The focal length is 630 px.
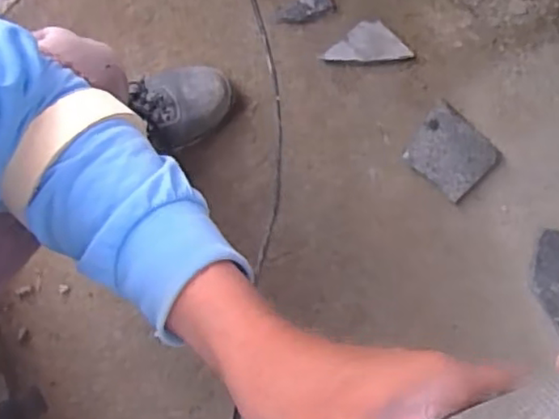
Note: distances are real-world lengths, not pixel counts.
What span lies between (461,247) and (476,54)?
30.0 centimetres

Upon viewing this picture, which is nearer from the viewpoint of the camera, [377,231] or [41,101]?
[41,101]

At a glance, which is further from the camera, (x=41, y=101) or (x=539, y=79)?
(x=539, y=79)

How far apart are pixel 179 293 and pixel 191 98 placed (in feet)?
2.062

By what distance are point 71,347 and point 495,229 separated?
639 millimetres

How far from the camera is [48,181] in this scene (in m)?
0.337

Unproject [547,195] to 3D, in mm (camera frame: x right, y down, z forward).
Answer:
(395, -21, 934)

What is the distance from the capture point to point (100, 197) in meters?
0.329

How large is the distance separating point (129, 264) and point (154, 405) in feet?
2.122

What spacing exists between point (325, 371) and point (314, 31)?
79.9 cm

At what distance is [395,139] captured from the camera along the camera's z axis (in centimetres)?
94.9

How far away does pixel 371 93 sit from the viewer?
3.166ft

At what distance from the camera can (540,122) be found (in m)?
0.958

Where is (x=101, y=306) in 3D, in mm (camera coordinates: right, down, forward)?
(-259, 140, 921)

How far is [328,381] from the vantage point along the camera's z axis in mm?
261

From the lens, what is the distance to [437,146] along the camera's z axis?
92.5 centimetres

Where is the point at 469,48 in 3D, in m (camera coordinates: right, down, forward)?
(0.295, -0.249, 0.972)

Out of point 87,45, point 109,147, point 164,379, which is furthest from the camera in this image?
point 164,379

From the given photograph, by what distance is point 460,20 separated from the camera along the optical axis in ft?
3.201

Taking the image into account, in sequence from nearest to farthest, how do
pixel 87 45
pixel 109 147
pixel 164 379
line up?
pixel 109 147, pixel 87 45, pixel 164 379

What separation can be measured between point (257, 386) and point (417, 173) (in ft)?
2.297

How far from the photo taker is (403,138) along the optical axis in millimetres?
945

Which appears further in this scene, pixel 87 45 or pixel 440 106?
pixel 440 106
